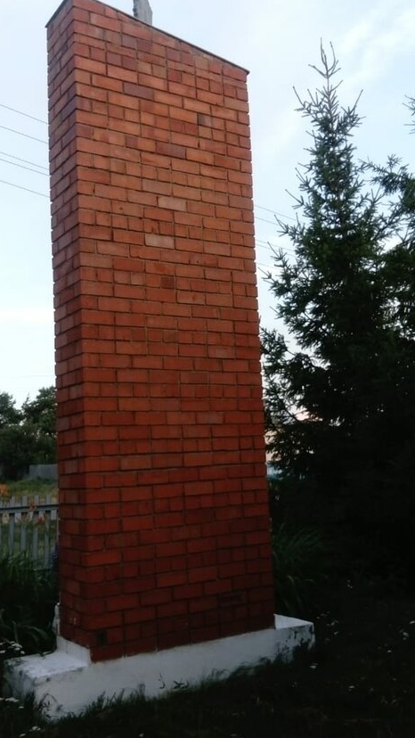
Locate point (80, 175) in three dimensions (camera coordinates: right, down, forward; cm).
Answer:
(-61, -93, 338)

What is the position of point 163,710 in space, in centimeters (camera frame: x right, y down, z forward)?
(-19, 146, 299)

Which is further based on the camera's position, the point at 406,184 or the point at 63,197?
the point at 406,184

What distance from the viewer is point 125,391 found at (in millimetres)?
3386

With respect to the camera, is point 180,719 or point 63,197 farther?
point 63,197

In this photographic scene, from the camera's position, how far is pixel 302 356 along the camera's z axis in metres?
7.67

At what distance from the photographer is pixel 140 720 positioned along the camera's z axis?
2.89 meters

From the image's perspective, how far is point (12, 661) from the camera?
3208mm

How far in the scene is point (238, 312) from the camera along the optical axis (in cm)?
388

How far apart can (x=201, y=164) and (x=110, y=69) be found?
67 cm

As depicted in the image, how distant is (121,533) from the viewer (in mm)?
3256

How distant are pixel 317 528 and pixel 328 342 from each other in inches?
80.0

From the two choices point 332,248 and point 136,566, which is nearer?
point 136,566

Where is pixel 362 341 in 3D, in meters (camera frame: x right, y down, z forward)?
(1.56, -0.27, 7.10)

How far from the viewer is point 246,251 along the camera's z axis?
396 cm

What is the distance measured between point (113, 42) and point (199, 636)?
3030 mm

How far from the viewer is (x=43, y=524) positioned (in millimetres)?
9503

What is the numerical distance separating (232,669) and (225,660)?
2.4 inches

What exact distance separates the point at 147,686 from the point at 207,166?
105 inches

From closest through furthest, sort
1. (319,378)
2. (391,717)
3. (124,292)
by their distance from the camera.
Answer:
1. (391,717)
2. (124,292)
3. (319,378)

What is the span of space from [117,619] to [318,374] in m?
4.60

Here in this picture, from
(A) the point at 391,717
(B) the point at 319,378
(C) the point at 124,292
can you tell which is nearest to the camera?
(A) the point at 391,717

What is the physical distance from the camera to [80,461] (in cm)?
325
